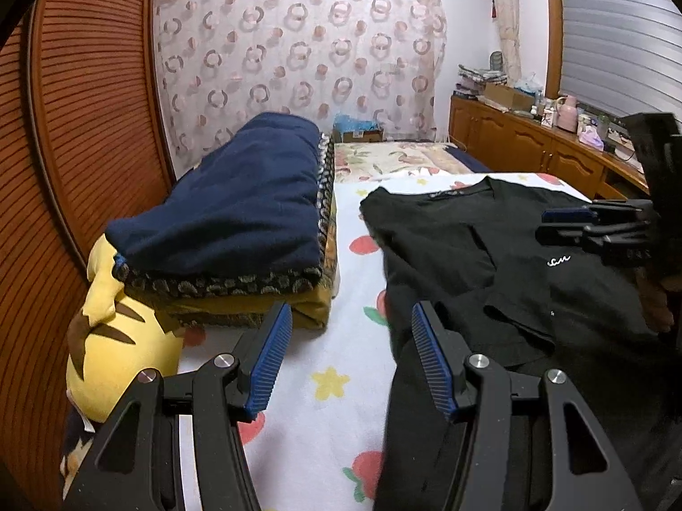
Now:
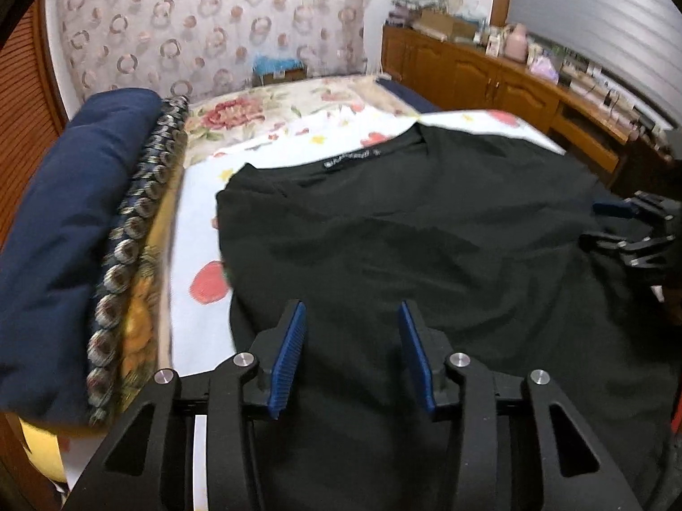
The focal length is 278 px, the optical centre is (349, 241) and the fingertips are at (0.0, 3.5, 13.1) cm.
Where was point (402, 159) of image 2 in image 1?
[478, 199]
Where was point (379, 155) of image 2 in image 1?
[463, 194]
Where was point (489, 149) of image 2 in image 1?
[537, 197]
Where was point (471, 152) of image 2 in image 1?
[524, 198]
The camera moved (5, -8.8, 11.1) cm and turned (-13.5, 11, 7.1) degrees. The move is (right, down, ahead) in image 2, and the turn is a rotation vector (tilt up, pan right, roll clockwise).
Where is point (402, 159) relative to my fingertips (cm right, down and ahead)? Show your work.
Match in image 1: (478, 199)
Lens distortion: too large to triangulate
Estimated depth ≈ 25.5 cm
Right of the camera ≈ 5.1 cm
Down from the camera ≈ -7.9 cm
Offset = (right, down, depth) - fingertips = (5.1, -7.9, 25.5) - (0.0, 3.5, 13.1) = (5.1, -11.4, 12.4) cm
Between the fingers? no
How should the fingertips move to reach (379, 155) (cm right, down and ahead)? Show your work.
Match in image 1: (463, 194)
Lens distortion: too large to triangulate
Estimated depth ≈ 25.8 cm
Right of the camera ≈ 2.8 cm
Down from the camera ≈ -8.2 cm
Offset = (right, down, depth) - fingertips = (2.8, -8.2, 25.8) - (0.0, 3.5, 13.1) = (2.8, -11.7, 12.7) cm
Between the fingers? no
